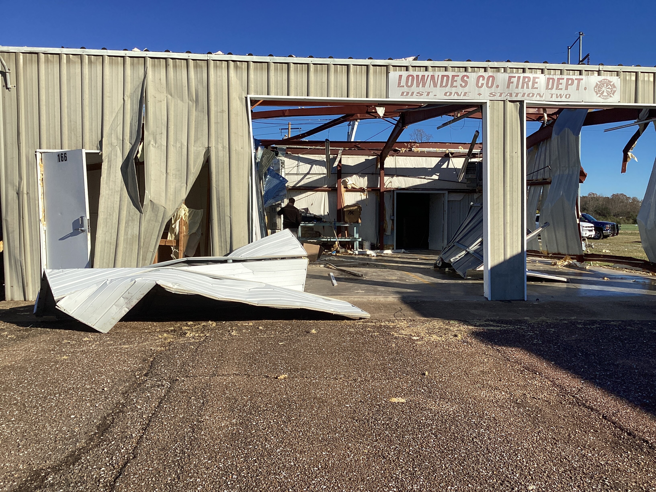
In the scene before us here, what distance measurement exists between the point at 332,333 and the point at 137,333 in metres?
2.15

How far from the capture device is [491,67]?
276 inches

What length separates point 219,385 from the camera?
3264 mm

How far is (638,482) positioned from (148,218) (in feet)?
21.3

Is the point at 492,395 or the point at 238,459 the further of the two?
the point at 492,395

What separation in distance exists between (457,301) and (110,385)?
204 inches

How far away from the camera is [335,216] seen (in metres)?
15.3

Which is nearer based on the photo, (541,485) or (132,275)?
(541,485)

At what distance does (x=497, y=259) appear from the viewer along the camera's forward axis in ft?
23.0

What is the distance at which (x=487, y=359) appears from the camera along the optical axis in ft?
13.1

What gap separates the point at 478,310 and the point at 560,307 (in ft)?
4.29

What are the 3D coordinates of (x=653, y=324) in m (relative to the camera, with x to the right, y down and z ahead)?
(4.00, 0.97, 5.29)

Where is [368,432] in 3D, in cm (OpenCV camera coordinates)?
(24, 112, 258)

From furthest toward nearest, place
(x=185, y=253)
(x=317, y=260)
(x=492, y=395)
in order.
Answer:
(x=317, y=260) > (x=185, y=253) > (x=492, y=395)

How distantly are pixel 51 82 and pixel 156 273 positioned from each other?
153 inches

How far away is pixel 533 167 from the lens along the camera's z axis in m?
13.6

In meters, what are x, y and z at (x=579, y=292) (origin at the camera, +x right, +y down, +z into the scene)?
(4.44, 0.83, 7.59)

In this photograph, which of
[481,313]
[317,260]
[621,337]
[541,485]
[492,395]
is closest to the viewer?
[541,485]

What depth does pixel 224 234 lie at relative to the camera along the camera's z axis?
6.79m

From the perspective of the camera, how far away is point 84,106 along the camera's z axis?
664cm

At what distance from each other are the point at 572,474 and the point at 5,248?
776 cm

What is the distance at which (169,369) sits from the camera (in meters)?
3.59

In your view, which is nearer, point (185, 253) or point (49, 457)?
point (49, 457)
